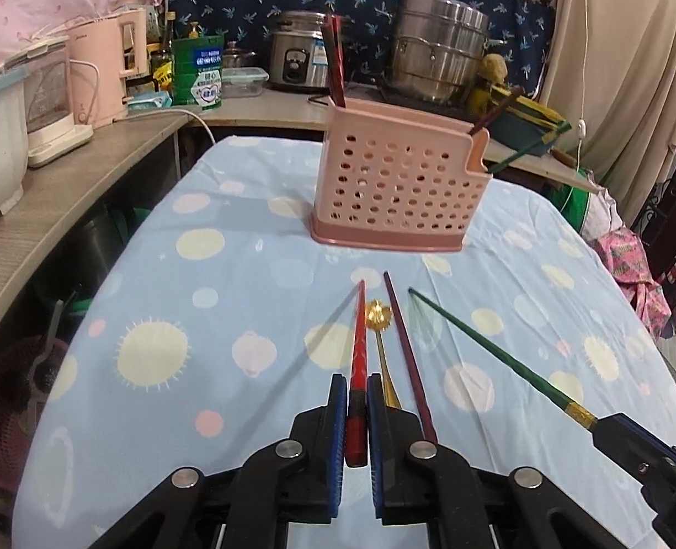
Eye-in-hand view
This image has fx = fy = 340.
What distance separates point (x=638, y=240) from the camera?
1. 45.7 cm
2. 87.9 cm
2

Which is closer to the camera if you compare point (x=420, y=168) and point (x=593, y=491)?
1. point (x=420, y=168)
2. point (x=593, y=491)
2

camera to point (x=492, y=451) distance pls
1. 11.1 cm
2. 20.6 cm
2

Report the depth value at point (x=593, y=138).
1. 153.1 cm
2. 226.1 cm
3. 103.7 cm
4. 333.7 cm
3

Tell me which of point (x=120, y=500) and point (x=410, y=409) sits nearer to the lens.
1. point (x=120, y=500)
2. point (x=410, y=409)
1

